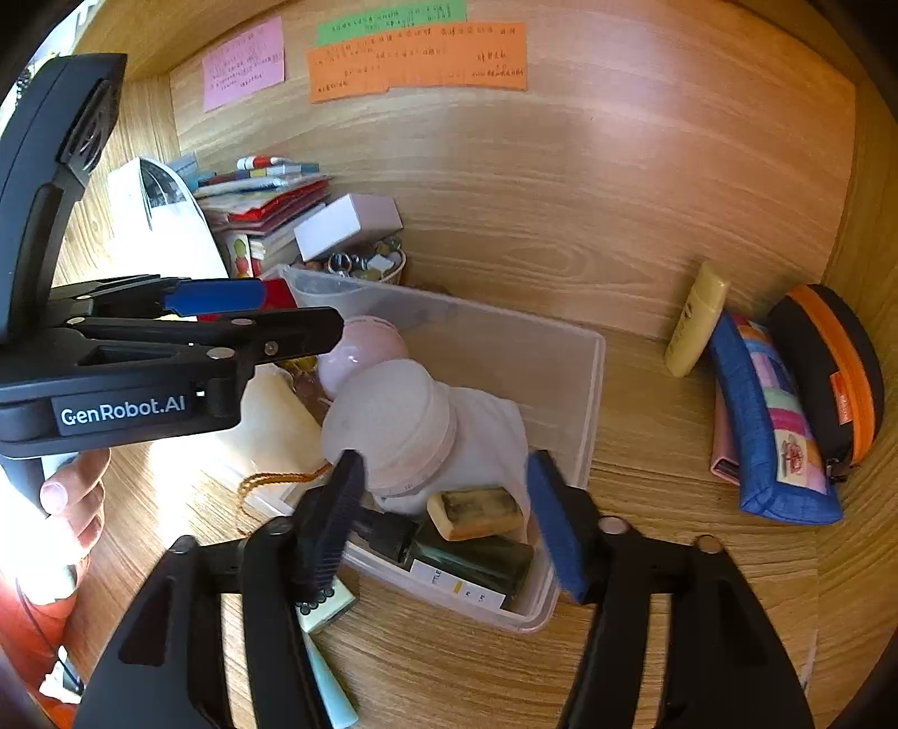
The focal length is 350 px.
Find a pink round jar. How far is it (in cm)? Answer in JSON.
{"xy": [359, 353], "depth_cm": 20.1}
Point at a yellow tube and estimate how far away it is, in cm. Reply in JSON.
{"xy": [696, 319], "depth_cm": 21.9}
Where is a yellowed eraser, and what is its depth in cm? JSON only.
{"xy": [475, 511], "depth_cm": 14.0}
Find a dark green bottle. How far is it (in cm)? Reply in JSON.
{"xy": [477, 561], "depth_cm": 12.8}
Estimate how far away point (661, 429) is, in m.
0.221
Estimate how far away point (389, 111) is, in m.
0.238
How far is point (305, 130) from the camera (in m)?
0.266
